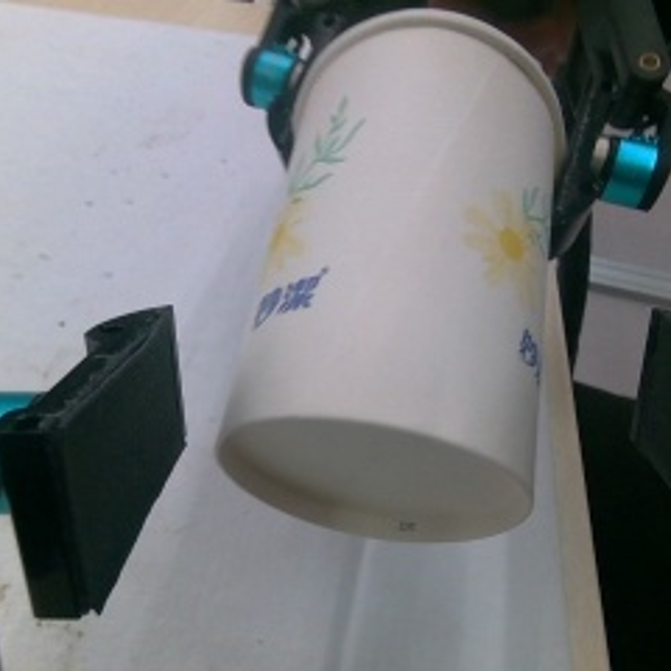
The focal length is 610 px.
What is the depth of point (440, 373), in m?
0.099
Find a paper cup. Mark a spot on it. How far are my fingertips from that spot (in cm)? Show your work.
Where the fingertips would meet: at (411, 368), depth ≈ 11.2 cm
Paper cup: at (378, 440), depth ≈ 9.8 cm
Ahead = object depth - fingertip depth = 9.8 - 11.2 = -1.4 cm
Right of the fingertips ≈ -0.7 cm
Down from the fingertips ≈ 1.1 cm
Distance = √(ahead² + right² + down²) = √((-1.4)² + (-0.7)² + 1.1²) = 1.9 cm
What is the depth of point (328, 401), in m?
0.096
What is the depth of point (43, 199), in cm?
30.0
